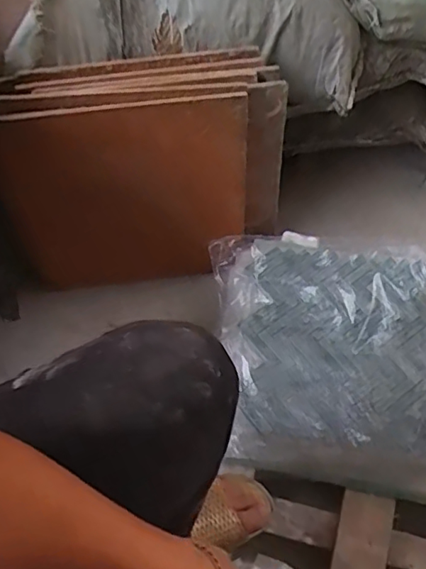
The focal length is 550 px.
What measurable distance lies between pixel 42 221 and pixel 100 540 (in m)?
0.561

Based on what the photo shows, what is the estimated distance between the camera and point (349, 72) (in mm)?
748

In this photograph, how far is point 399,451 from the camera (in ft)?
2.212

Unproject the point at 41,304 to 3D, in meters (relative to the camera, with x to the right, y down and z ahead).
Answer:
(-0.275, 0.031, 0.880)

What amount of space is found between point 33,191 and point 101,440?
18.51 inches

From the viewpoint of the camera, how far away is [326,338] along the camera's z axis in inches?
29.11

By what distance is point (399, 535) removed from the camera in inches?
28.83

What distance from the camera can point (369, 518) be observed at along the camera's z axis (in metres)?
0.721

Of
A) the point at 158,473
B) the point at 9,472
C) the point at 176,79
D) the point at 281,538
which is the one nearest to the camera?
the point at 9,472

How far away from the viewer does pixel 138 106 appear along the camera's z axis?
2.109 ft

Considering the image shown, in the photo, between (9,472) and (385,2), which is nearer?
(9,472)

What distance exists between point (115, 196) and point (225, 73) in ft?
0.747

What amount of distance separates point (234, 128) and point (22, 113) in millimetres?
254

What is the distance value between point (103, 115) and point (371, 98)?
41.0 centimetres

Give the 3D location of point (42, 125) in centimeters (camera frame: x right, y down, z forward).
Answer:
(-19.6, -18.2, 63.7)

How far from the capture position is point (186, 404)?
0.404m

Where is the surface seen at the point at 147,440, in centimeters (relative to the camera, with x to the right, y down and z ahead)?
(-4.8, 11.4, 40.3)

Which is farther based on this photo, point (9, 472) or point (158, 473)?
point (158, 473)

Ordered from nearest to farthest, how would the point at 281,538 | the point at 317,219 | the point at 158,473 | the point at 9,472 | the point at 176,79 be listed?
1. the point at 9,472
2. the point at 158,473
3. the point at 176,79
4. the point at 281,538
5. the point at 317,219

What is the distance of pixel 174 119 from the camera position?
2.212 feet

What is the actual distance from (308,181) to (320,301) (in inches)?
11.59

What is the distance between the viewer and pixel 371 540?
28.07 inches

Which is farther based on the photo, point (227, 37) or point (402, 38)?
point (402, 38)
